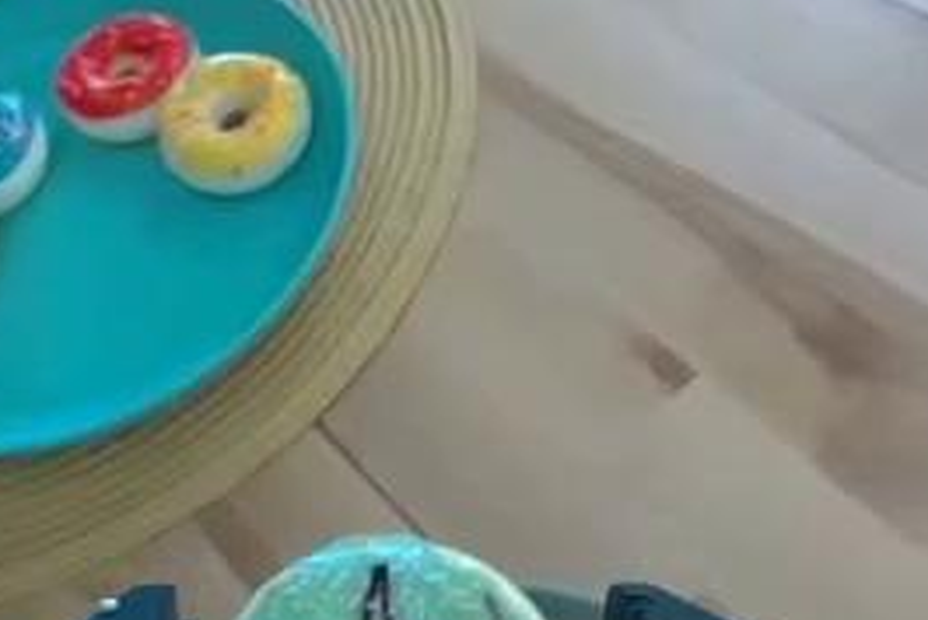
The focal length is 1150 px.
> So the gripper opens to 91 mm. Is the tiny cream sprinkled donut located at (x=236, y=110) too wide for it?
No.
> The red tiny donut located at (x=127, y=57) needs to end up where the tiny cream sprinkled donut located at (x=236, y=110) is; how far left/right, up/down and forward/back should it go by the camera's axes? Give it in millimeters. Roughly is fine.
39 right; 27 down; 29 back
